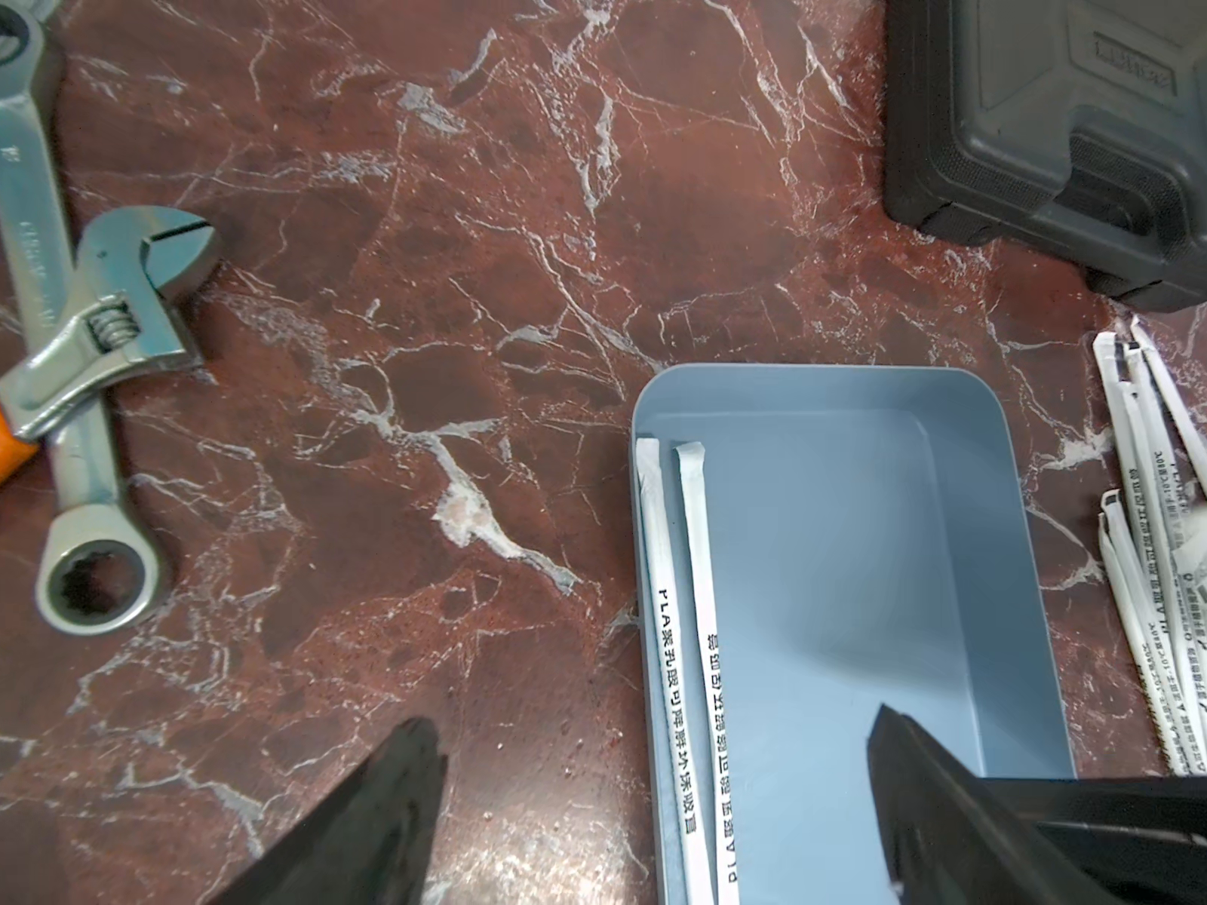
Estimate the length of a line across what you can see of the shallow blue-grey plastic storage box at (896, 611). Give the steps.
True size ≈ 16.3 cm
Edges: (685, 657), (1036, 581)
Size in the image = √((1036 - 685)² + (657 - 581)²) = 359 px
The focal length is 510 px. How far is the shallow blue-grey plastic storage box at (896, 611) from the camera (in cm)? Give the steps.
Distance = focal length · true size / size in the image = 510 · 16.3 / 359 = 23.2 cm
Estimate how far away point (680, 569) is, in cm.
22.1
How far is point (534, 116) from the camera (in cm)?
25.5
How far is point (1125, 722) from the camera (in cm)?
27.9
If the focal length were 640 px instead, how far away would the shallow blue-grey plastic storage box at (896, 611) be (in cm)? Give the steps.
Distance = focal length · true size / size in the image = 640 · 16.3 / 359 = 29.1 cm
